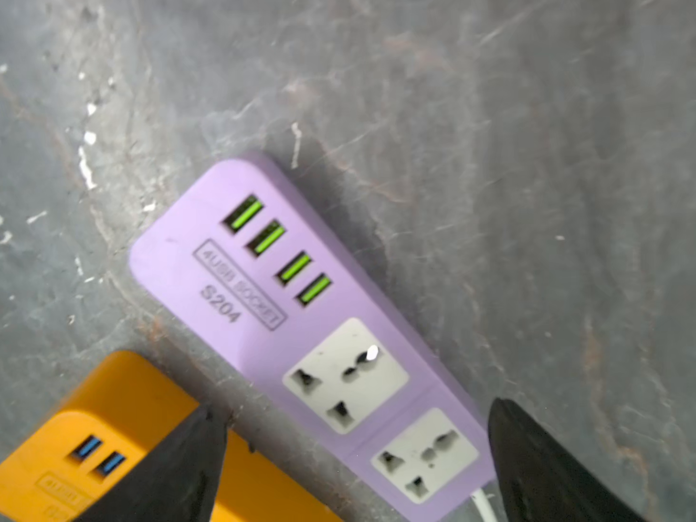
Tap the purple power strip at (255, 271) on its side farthest from the orange power strip at (96, 449). Does it scoot left or right as the camera sees it?
left
In top-left-origin pixel coordinates, is the y of the purple power strip at (255, 271) minus the y of the orange power strip at (96, 449) positive or negative?
negative
From the camera's spot, on which side of the purple power strip at (255, 271) should I tell someone to look for the orange power strip at (96, 449), left or right?
left
